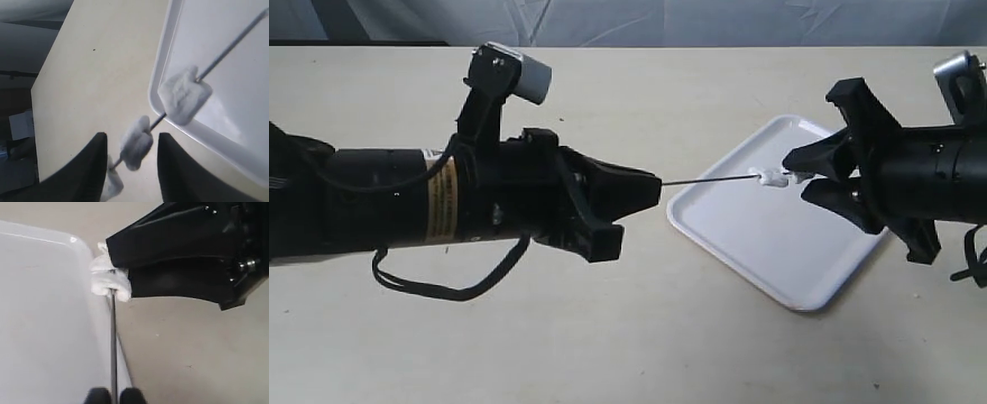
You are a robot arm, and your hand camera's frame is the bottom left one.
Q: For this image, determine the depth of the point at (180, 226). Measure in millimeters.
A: Approximately 220 mm.
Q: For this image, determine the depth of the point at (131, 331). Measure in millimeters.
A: Approximately 426 mm.
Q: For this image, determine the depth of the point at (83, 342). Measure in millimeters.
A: Approximately 383 mm.
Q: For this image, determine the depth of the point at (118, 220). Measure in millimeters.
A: Approximately 589 mm.
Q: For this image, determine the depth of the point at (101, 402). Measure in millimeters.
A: Approximately 102 mm.
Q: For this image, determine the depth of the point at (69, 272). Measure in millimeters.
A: Approximately 452 mm.
